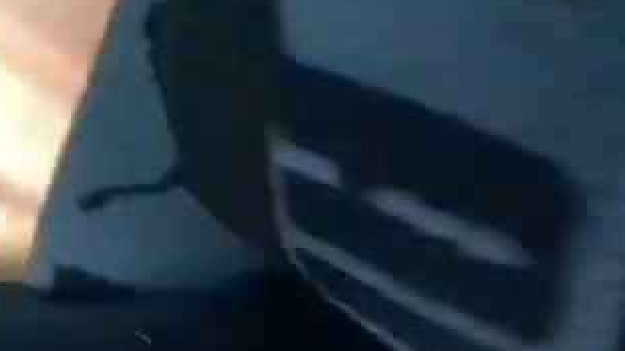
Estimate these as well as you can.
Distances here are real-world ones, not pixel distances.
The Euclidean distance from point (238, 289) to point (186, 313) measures 13 mm.
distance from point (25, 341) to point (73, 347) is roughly 10 mm
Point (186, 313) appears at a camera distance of 149 mm.
